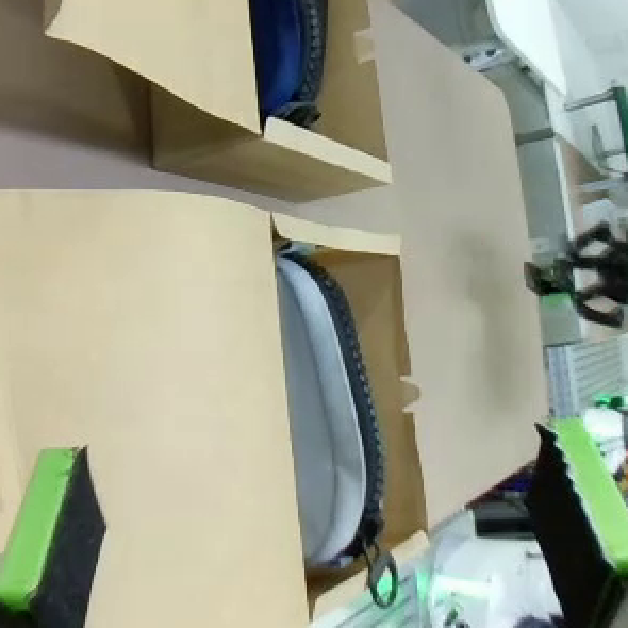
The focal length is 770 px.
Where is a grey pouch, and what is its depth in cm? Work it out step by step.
Position in the image: (331, 394)
Opposite edges: (320, 268), (349, 562)
Size in the image = √((349 - 320)² + (562 - 268)²) = 295 px
True size ≈ 20.0 cm
Distance = focal length × true size / size in the image = 770 × 20.0 / 295 = 52.2 cm
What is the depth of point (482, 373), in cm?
93.5
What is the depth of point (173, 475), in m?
0.34
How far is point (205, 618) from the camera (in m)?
0.34
